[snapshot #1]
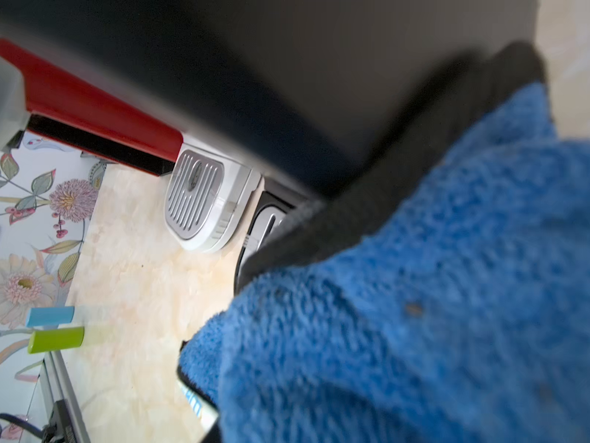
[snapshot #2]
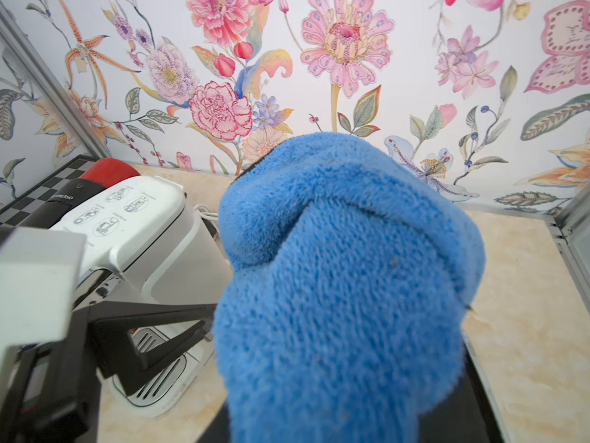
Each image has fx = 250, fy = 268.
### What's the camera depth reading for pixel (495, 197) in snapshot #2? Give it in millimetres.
Roughly 514 millimetres.

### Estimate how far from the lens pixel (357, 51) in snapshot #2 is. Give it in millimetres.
Roughly 401 millimetres.

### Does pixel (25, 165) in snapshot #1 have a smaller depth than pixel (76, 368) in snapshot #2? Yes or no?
No.

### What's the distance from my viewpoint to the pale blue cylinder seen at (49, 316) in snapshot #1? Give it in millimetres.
Roughly 470 millimetres.

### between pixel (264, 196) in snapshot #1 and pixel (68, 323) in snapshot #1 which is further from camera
Pixel (68, 323) in snapshot #1.

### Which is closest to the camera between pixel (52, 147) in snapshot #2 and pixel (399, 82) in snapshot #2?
Pixel (399, 82) in snapshot #2.

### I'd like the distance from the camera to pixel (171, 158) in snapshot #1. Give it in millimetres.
Roughly 278 millimetres.

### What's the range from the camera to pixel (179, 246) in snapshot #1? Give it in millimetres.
Roughly 284 millimetres.

